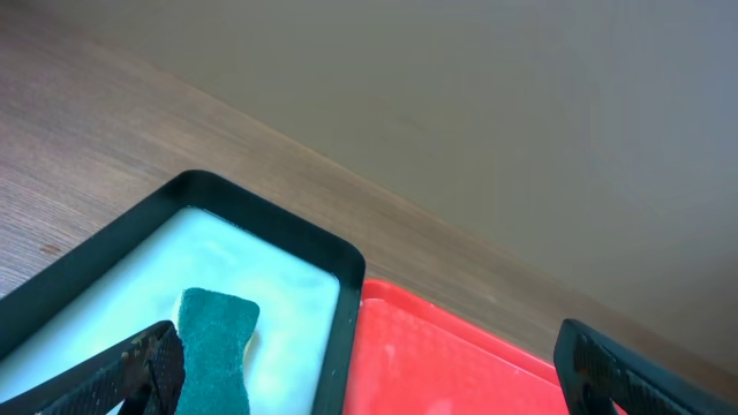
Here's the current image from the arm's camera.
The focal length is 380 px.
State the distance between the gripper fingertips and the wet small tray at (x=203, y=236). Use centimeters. 28.0 cm.
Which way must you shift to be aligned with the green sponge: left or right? I'm going with left.
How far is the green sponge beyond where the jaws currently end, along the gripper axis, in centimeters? Roughly 11.7 cm ahead of the tips.
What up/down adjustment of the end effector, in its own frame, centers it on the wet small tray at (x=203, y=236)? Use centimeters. The gripper should go 9.7 cm down.
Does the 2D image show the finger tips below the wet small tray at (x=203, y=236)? Yes.
